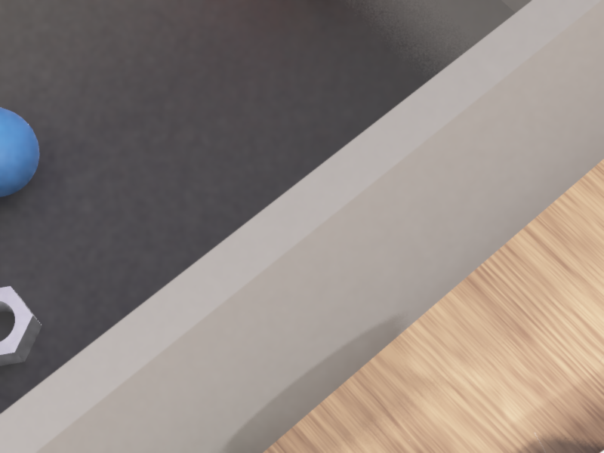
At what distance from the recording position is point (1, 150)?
1.437ft

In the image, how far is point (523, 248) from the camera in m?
0.464

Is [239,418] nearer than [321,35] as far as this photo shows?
Yes

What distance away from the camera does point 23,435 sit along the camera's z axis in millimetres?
211

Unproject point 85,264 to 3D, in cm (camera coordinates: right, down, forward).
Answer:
(-10.5, 1.9, 45.8)

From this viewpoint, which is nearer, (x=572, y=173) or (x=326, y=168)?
(x=326, y=168)

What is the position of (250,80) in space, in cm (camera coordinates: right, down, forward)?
(-2.7, -7.7, 49.8)

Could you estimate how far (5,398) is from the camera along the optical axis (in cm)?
43.3

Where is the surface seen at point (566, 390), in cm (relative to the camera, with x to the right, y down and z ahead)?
(12.3, 7.6, 43.7)

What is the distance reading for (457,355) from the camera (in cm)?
44.3

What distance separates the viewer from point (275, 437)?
41.8 centimetres

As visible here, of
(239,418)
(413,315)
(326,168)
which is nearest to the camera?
(326,168)

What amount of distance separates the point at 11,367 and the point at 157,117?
14.6 centimetres

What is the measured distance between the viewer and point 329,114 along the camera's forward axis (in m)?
0.490

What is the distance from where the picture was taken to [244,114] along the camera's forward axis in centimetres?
49.0

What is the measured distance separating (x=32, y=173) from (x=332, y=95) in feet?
0.519

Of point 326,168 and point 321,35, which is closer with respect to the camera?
point 326,168

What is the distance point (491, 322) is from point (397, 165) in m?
0.229

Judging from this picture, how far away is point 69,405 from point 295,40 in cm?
33.0

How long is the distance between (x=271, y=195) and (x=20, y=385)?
15.0 cm

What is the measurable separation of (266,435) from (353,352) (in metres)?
0.051

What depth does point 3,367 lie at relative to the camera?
43.8cm

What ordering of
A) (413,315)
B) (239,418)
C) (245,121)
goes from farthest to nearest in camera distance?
(245,121) > (413,315) > (239,418)
